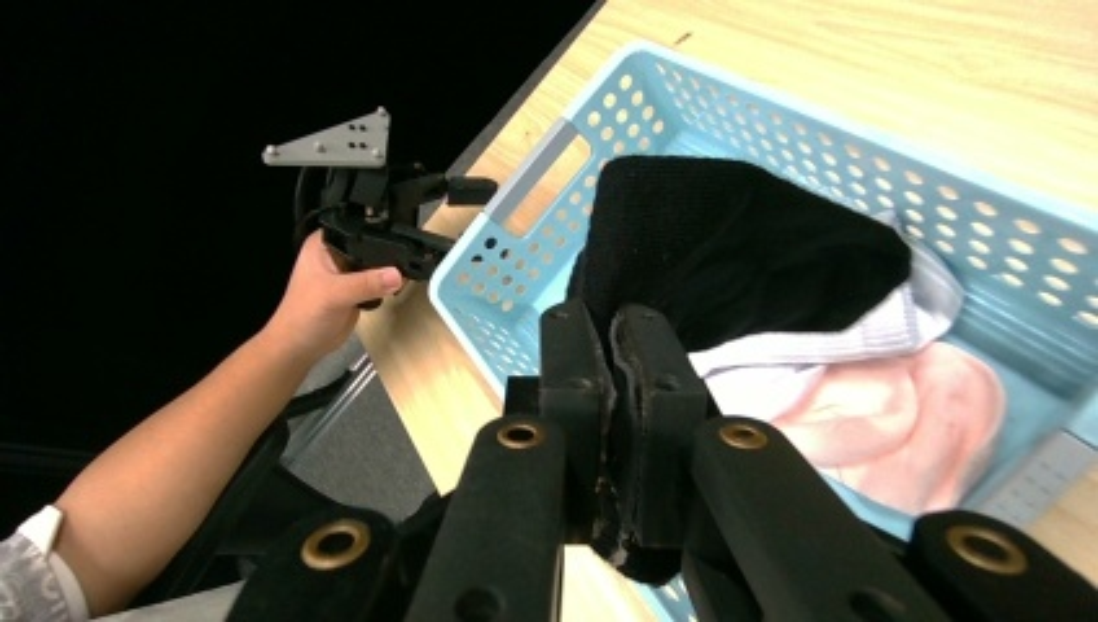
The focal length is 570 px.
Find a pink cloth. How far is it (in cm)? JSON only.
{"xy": [894, 423], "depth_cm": 25.4}
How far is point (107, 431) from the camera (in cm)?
124.5
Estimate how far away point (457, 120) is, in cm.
115.9
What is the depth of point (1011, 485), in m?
0.176
